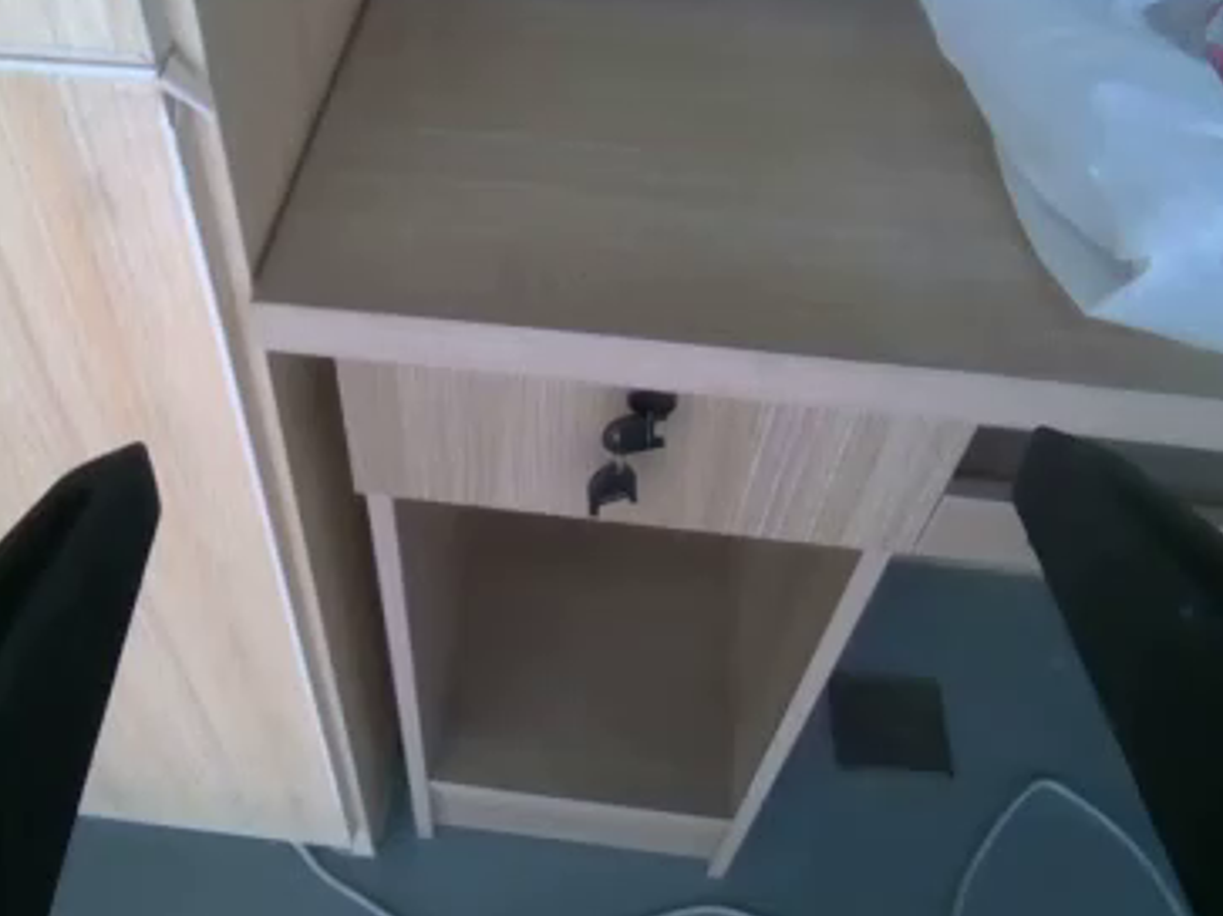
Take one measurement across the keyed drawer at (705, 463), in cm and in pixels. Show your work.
Actual size ≈ 27.5 cm
Endpoints: (349, 427), (942, 488)
Apparent size = sqrt((942 - 349)^2 + (488 - 427)^2) = 596 px
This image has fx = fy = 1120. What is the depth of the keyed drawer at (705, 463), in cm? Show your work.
Depth = focal length * actual size / apparent size = 1120 * 27.5 / 596 = 51.7 cm
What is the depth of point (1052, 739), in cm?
106.8
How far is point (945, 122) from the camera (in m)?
0.534
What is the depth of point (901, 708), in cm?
108.4
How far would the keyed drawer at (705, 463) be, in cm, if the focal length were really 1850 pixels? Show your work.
Depth = focal length * actual size / apparent size = 1850 * 27.5 / 596 = 85.4 cm
